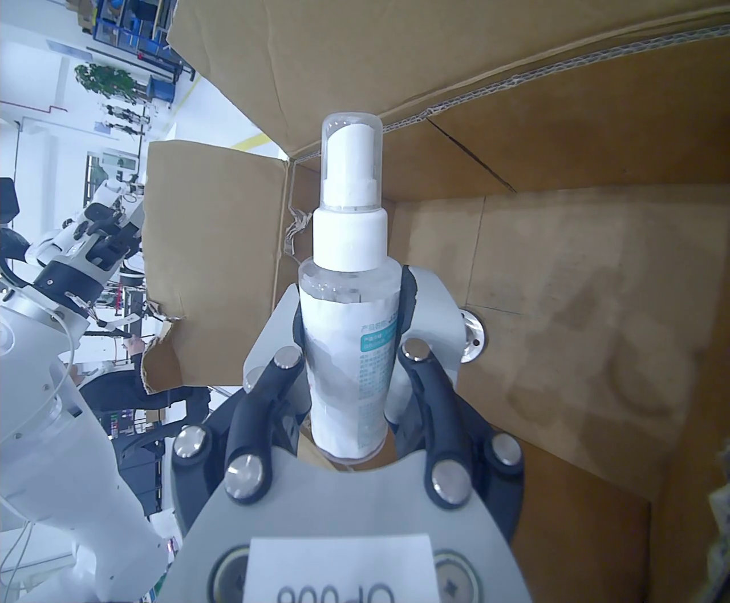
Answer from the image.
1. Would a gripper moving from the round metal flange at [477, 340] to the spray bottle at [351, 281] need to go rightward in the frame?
No
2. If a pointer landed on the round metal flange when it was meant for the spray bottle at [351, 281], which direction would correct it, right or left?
Left
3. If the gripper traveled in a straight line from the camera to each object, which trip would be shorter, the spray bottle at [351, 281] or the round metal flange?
The spray bottle
